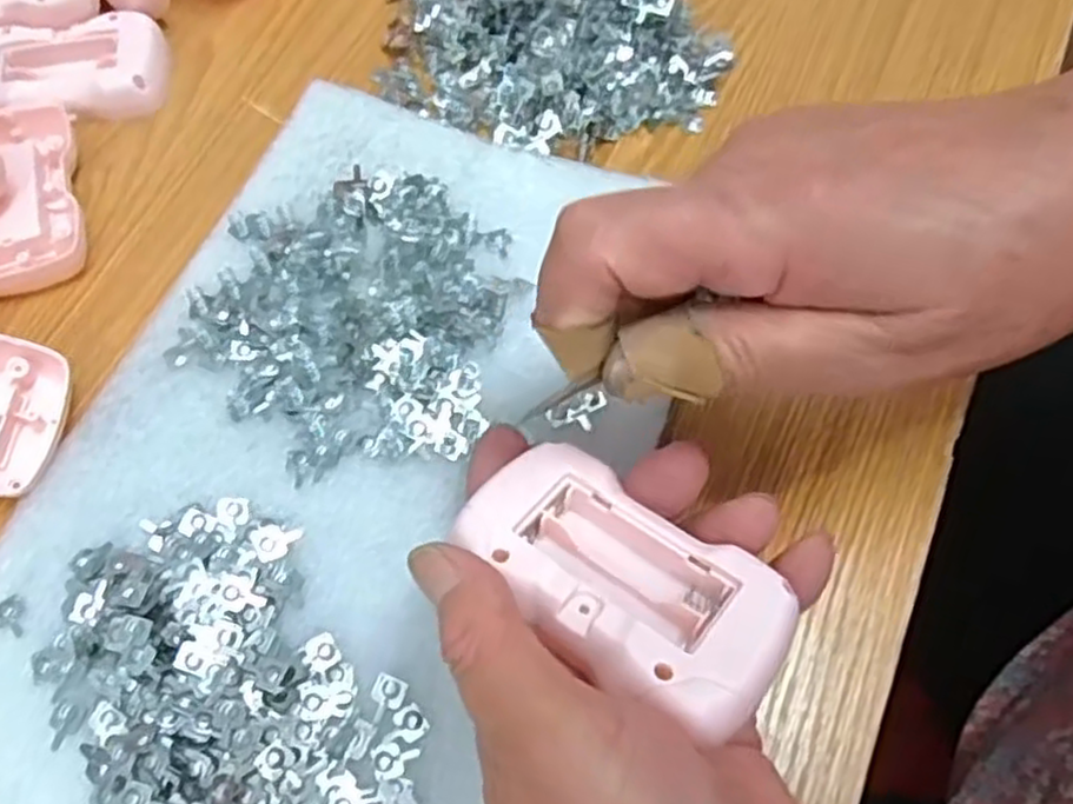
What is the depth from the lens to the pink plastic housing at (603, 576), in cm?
21.9
